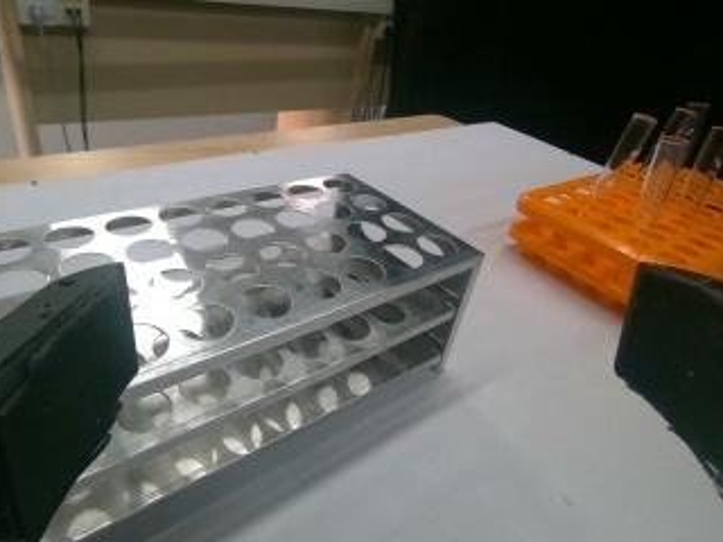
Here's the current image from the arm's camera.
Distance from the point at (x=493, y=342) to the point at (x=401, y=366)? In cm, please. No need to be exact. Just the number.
8
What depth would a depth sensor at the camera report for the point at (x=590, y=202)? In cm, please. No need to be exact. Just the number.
39
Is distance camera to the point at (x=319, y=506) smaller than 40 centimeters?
yes
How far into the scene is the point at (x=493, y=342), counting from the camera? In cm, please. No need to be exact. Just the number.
30
